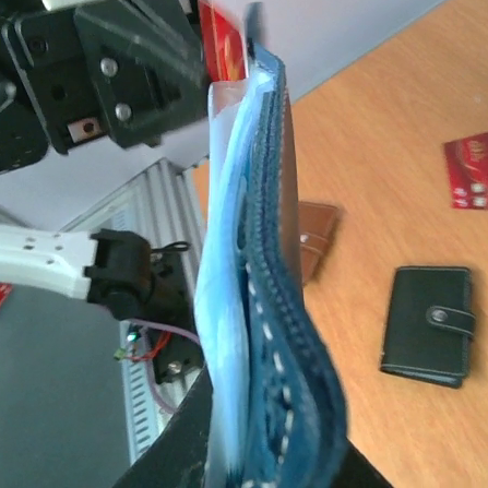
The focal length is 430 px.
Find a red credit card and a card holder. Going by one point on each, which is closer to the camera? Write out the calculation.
Red credit card: at (228, 64), depth: about 14.2 cm
Card holder: at (430, 326), depth: about 39.2 cm
Compare the depths: 14.2 < 39.2
Closer to the camera: red credit card
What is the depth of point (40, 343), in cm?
68.9
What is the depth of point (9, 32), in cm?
18.8
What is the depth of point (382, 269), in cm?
46.7
